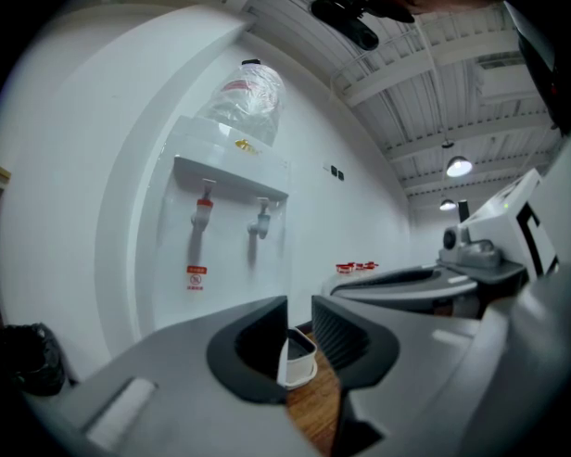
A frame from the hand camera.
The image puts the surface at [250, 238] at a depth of 28.2 cm.
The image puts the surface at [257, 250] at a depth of 28.8 cm.
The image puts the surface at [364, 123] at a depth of 199.6 cm.
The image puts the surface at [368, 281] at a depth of 10.5 cm.
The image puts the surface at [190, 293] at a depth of 19.9 cm.
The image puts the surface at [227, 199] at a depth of 25.7 cm.
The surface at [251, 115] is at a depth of 31.2 cm.
